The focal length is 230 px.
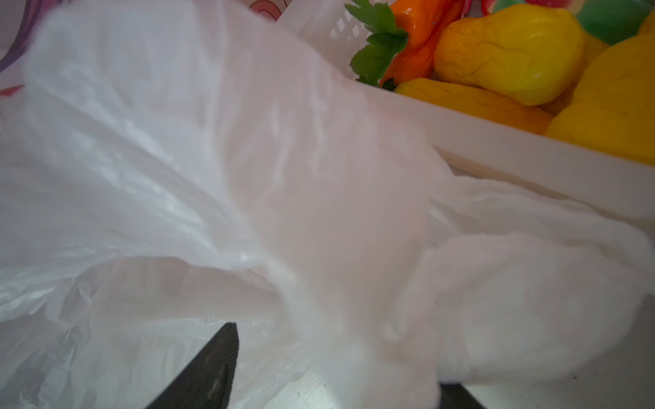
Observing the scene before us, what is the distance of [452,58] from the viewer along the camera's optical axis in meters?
0.177

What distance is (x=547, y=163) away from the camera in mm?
85

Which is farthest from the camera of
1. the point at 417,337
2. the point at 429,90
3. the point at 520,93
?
the point at 429,90

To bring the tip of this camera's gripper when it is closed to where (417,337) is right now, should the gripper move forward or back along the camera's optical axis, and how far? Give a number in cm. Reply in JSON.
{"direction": "back", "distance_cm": 2.6}

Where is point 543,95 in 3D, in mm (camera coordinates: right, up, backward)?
(127, 56, -126)

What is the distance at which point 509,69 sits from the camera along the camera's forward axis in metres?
0.132

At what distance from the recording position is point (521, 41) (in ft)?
0.417

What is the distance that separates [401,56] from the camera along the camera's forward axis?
194 millimetres

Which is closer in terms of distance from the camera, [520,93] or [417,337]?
[417,337]

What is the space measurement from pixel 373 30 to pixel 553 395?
0.844ft

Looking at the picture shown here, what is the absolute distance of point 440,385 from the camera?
63 millimetres

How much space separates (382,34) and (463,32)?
0.059 meters

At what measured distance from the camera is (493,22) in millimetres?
144

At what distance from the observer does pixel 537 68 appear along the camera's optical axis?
0.403ft

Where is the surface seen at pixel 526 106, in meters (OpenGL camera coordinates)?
(0.129, 0.056, -0.139)

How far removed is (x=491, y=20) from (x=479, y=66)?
2.5cm

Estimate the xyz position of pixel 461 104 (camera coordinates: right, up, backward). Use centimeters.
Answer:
(10.3, 6.6, -16.1)

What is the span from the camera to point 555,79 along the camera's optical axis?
0.121 metres

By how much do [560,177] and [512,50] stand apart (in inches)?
3.55

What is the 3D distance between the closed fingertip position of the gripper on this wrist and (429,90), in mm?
178

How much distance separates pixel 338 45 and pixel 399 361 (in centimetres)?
20.2

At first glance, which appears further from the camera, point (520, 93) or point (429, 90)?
point (429, 90)

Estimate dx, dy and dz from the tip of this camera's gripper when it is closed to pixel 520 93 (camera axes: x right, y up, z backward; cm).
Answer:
(11.9, 11.0, -3.7)

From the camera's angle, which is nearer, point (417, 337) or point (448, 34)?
point (417, 337)

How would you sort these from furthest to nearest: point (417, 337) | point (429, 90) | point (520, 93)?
point (429, 90), point (520, 93), point (417, 337)
